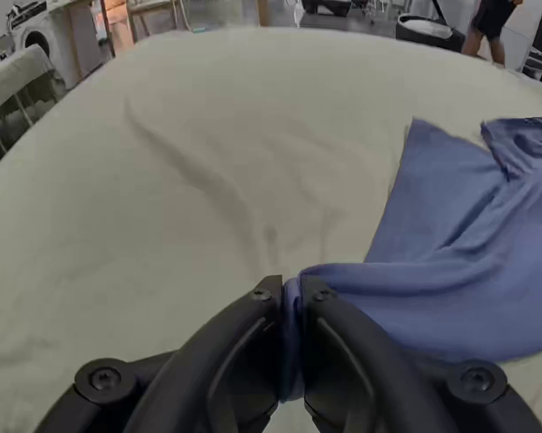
What is the depth value of the spot at pixel (287, 30)?
Answer:
28.2 inches
Please tell me the depth of the spot at pixel (200, 137) as seen from the camera.
Answer:
13.7 inches
depth of the spot at pixel (381, 104) relative to the spot at pixel (280, 259), how much more
Answer:
6.4 inches
I'd like the distance from the camera to the spot at pixel (180, 71).
Answer:
20.1 inches
Estimate the camera's range to the spot at pixel (79, 225).
Answer:
10.2 inches
how far away is the spot at pixel (410, 199) from the camera in this shot
Answer:
10.3 inches
